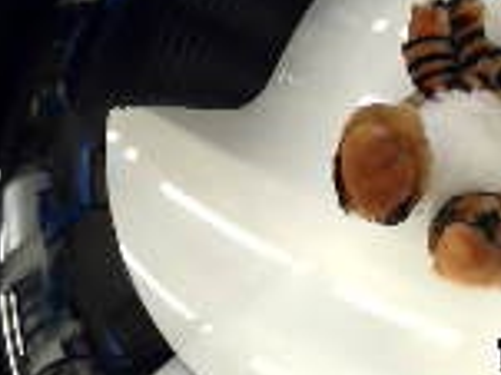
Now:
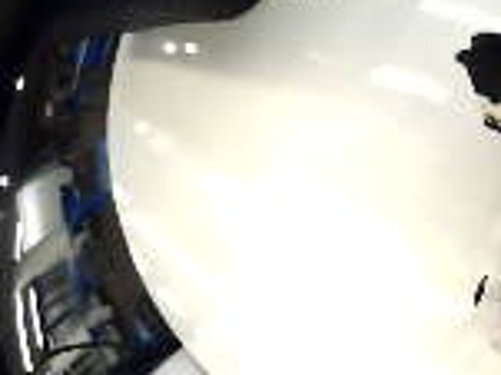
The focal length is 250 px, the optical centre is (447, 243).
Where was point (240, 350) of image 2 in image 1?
[236, 352]
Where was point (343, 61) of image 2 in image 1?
[315, 162]
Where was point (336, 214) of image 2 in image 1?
[314, 256]
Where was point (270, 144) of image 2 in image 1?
[269, 209]
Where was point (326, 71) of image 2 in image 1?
[305, 167]
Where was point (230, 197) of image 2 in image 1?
[238, 239]
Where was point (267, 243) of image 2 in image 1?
[265, 273]
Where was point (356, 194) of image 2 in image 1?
[326, 245]
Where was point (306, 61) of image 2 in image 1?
[292, 157]
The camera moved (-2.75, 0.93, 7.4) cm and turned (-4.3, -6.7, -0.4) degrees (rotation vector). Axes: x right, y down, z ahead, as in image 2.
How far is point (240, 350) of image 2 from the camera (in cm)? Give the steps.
In image 1: (236, 352)
Lens distortion: too large to triangulate
Depth by eye ≈ 16.1 cm
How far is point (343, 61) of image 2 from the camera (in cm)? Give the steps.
In image 1: (315, 162)
Lens distortion: too large to triangulate
Depth by eye ≈ 8.6 cm
